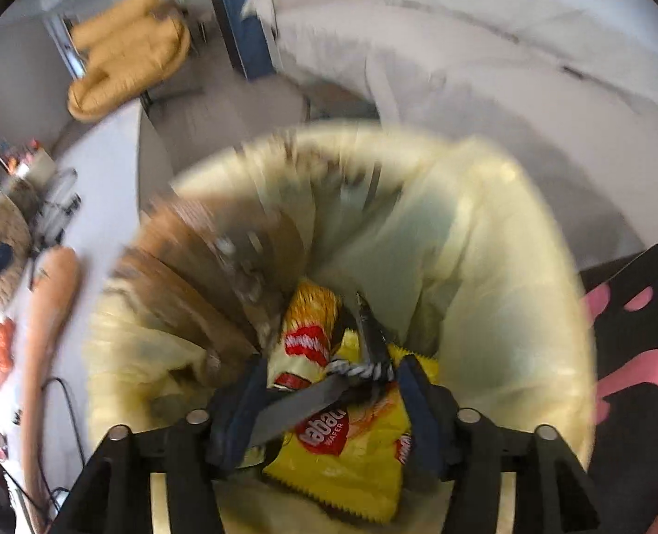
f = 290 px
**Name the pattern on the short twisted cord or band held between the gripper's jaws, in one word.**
Striped

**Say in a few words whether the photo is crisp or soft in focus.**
Rather soft and slightly blurry

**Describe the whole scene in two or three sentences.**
A black gripper reaches over a bin lined with a pale yellow plastic bag, which holds yellow and red snack wrappers and some crumpled brownish plastic. To the left is a white surface with cables and assorted items on it, and a tan padded chair stands in the background. Pale, wrinkled fabric or sheeting fills the upper right, and a black item with pink shapes is at the right edge.

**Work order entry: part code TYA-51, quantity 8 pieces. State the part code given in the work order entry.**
TYA-51

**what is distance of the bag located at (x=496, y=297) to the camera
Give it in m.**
approximately 0.111 m

